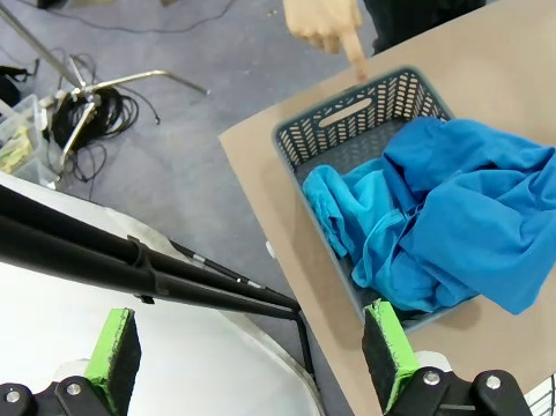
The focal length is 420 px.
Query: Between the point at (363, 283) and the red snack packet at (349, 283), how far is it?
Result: I can't tell, because I don't see any red snack packet.
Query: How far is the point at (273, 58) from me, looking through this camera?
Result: 176.2cm.
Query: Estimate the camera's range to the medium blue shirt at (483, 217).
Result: 36.3cm.
